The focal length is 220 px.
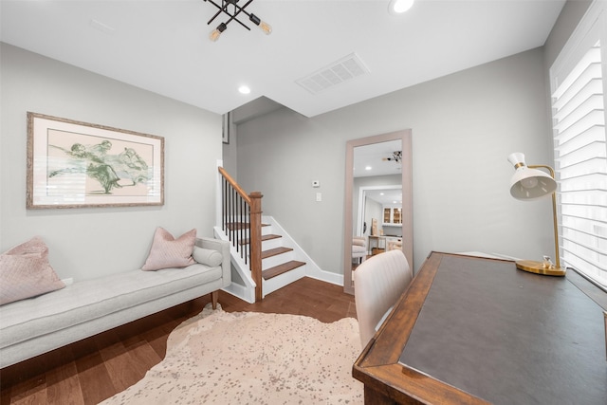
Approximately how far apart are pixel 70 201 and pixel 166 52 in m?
1.64

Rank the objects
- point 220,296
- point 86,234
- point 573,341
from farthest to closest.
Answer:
1. point 220,296
2. point 86,234
3. point 573,341

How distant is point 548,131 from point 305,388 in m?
2.72

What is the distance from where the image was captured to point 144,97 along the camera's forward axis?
252 cm

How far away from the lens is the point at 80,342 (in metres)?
1.83

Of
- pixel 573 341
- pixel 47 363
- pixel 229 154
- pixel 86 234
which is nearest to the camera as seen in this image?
pixel 573 341

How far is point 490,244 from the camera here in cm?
204

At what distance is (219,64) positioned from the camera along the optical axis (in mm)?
2076

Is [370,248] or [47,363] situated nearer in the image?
[47,363]

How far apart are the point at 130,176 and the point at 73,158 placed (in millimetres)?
450

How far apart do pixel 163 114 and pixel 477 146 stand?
11.5 ft

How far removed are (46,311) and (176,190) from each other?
5.28 ft

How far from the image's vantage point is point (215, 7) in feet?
4.87

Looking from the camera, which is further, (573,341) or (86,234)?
(86,234)

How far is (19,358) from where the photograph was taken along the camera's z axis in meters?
1.29

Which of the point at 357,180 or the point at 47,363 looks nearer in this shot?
the point at 47,363

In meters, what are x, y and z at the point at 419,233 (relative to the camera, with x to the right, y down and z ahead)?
(1.29, 0.35, 2.41)

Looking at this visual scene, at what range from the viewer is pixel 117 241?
90.2 inches

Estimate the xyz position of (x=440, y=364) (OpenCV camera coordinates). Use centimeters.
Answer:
(33, 39, 52)

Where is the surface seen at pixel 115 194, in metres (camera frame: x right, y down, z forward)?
(-1.98, -0.08, 2.28)

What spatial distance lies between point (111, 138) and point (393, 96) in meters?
3.15

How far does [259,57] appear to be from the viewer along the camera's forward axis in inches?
77.5

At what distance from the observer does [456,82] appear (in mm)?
2232
